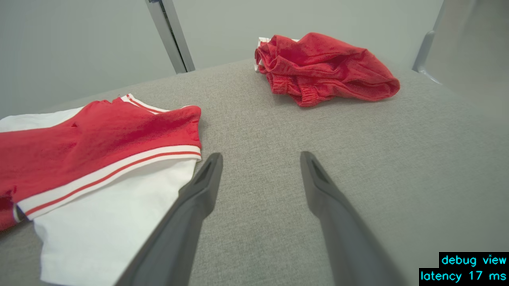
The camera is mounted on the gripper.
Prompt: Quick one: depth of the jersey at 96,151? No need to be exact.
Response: Roughly 7in from the viewpoint.

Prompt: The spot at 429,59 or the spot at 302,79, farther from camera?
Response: The spot at 429,59 is the farther one.

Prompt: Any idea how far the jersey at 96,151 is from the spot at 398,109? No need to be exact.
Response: Roughly 13in.

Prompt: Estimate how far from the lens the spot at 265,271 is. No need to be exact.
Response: Looks like 5in.

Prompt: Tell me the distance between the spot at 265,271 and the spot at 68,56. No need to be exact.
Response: roughly 34in

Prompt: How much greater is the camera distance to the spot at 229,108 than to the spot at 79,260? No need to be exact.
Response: My estimate is 5in.

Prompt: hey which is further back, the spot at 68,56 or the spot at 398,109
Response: The spot at 68,56 sits farther back.

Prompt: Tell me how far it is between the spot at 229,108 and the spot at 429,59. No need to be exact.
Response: Straight line: 42in.

